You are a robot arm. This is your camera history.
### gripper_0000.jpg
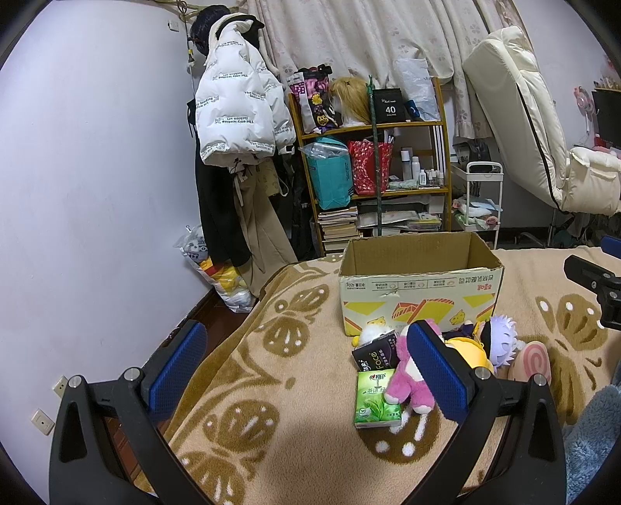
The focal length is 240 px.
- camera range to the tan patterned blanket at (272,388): 31.6 centimetres
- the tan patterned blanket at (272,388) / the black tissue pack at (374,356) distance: 16.1 centimetres
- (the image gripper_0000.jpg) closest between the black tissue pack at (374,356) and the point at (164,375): The point at (164,375)
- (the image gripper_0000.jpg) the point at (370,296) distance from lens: 31.8 centimetres
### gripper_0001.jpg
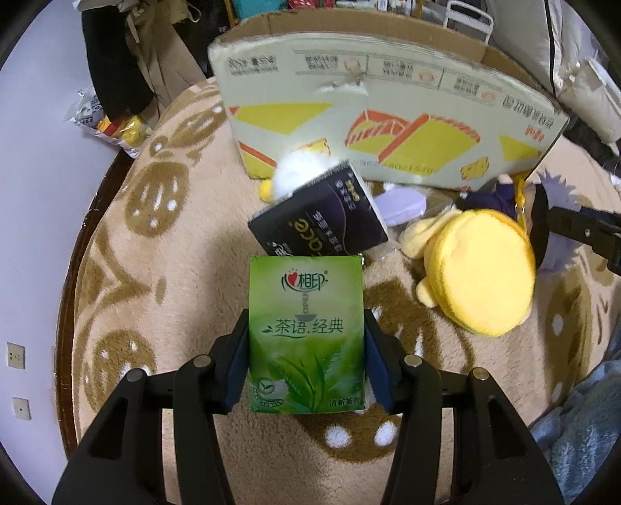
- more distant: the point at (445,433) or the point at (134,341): The point at (134,341)
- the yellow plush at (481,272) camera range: 11.0 centimetres
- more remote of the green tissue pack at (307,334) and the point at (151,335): The point at (151,335)
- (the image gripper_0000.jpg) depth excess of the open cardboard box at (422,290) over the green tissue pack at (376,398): 6.0 centimetres
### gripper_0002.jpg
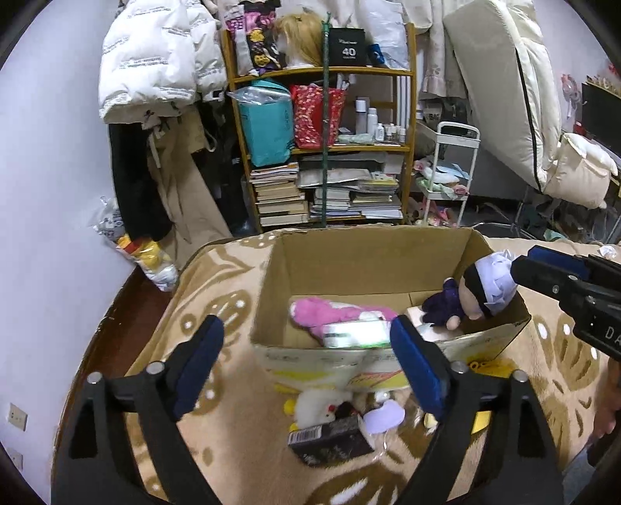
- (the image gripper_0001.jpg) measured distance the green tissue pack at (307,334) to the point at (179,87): 98.9 centimetres
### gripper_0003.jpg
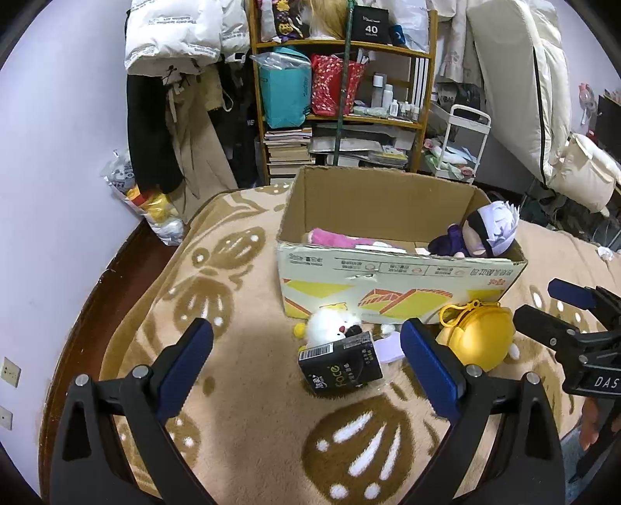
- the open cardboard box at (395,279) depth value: 18.7 centimetres
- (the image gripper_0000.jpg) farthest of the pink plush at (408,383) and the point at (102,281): The point at (102,281)
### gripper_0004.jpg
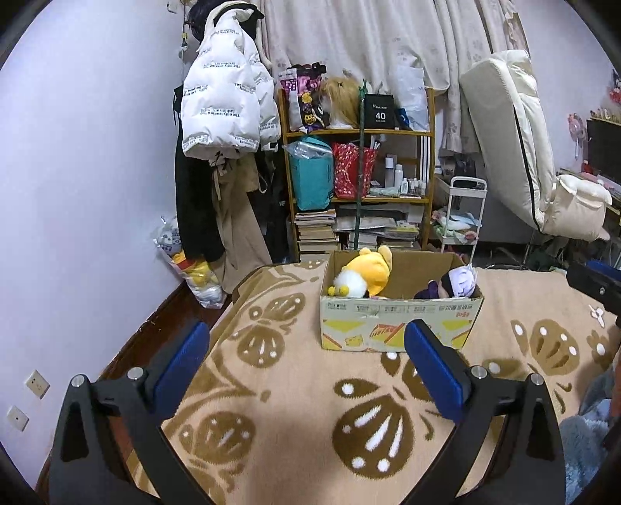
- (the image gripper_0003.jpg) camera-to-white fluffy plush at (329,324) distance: 21.1 centimetres
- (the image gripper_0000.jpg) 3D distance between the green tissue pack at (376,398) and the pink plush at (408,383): 4.2 centimetres
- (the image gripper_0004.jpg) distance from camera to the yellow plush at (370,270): 38.8 centimetres
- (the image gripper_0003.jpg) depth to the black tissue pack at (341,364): 17.8 centimetres
